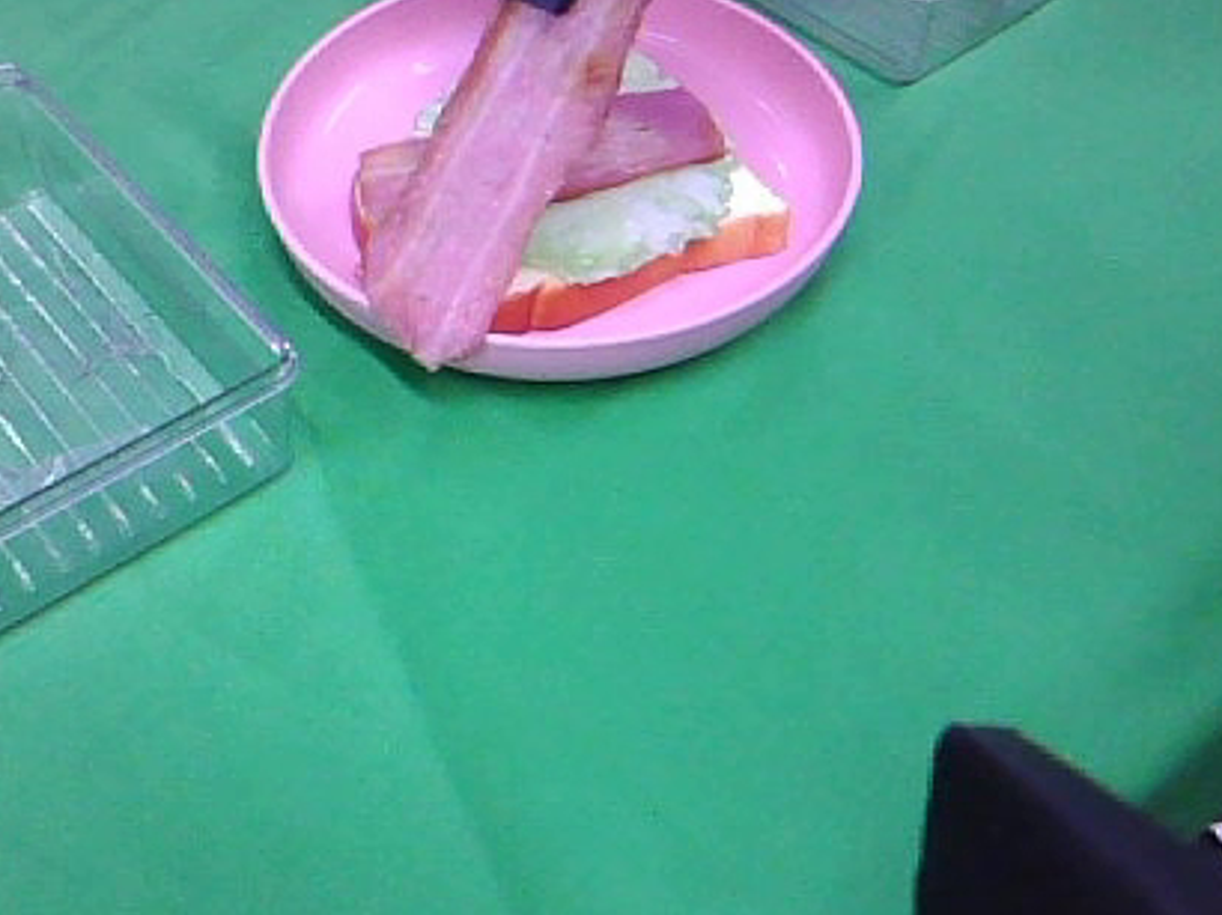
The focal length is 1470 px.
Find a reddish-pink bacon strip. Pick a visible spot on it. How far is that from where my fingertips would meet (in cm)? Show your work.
Where the fingertips would meet: at (442, 836), depth ~ 12.1 cm
Reddish-pink bacon strip: at (532, 96), depth ~ 42.6 cm
Forward = object depth - fingertip depth = 42.6 - 12.1 = 30.5 cm
Right of the fingertips ~ 2.6 cm
Down from the fingertips ~ -13.4 cm
Straight-line distance = sqrt(forward**2 + right**2 + down**2) = sqrt(30.5**2 + 2.6**2 + (-13.4)**2) = 33.4 cm
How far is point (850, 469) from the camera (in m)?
0.457
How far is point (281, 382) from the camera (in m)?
0.430
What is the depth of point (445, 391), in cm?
48.4
